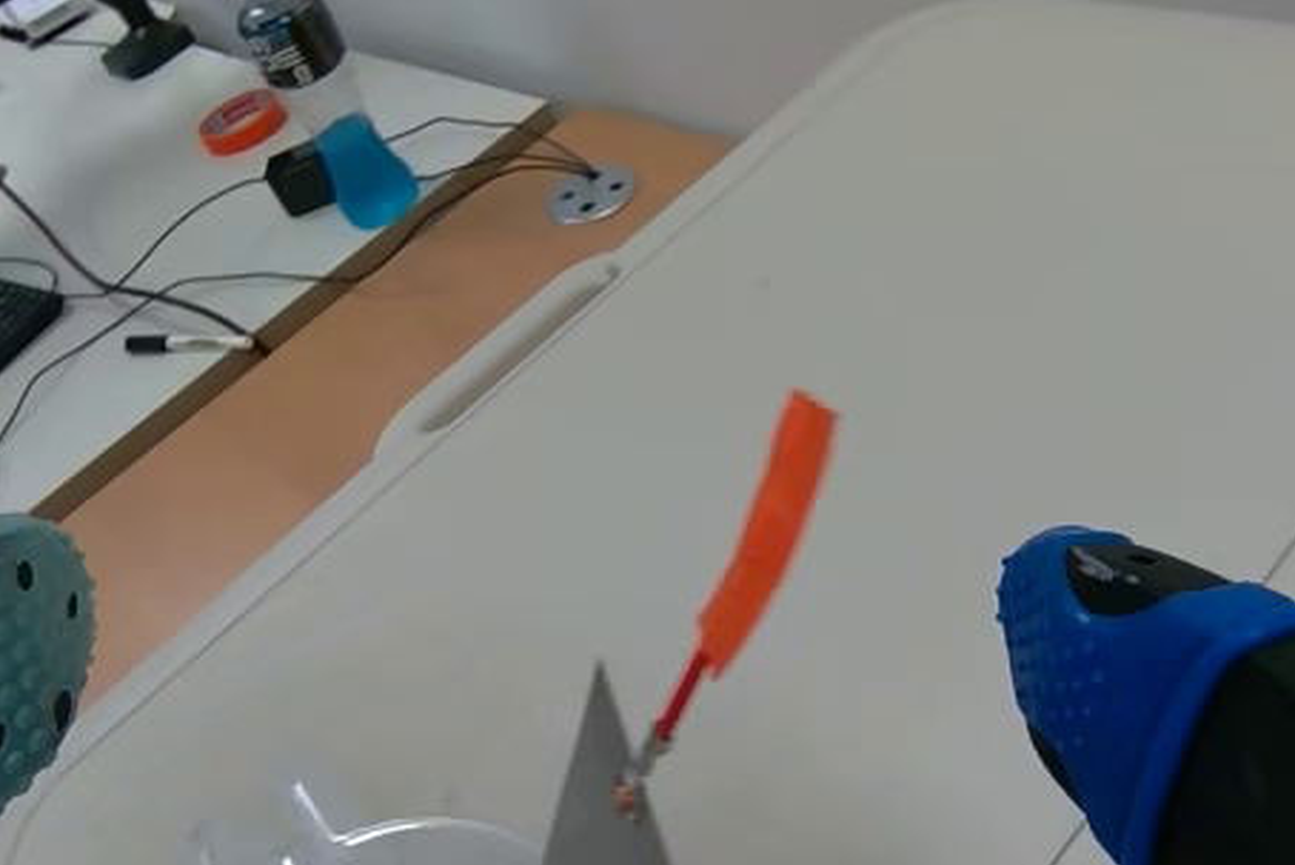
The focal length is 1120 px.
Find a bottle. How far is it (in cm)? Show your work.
Position in the image: (286, 29)
Edges: (286, 103), (352, 69)
Span in the image = √((352 − 286)² + (103 − 69)²) = 74 px
Actual span ≈ 5.7 cm
Distance = focal length × actual span / span in the image = 1120 × 5.7 / 74 = 86.3 cm
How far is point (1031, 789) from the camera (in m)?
0.27
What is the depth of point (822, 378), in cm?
37.5
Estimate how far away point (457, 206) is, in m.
0.94
